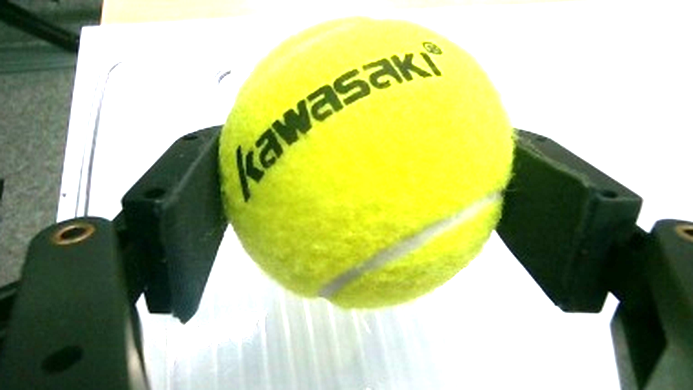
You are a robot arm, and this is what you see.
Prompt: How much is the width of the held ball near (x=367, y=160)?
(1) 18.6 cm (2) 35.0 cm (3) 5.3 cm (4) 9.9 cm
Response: (3) 5.3 cm

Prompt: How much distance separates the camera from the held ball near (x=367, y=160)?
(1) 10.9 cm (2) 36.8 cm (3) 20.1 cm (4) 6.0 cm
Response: (4) 6.0 cm

